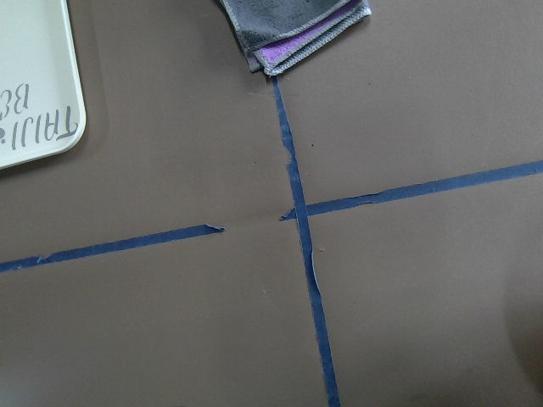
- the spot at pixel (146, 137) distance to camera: 38.7 centimetres
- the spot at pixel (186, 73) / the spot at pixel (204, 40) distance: 3.7 centimetres
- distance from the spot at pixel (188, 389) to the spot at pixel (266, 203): 18.8 centimetres
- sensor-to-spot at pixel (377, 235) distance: 34.3 centimetres
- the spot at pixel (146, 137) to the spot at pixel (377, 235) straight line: 23.9 centimetres
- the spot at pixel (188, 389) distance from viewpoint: 36.5 centimetres
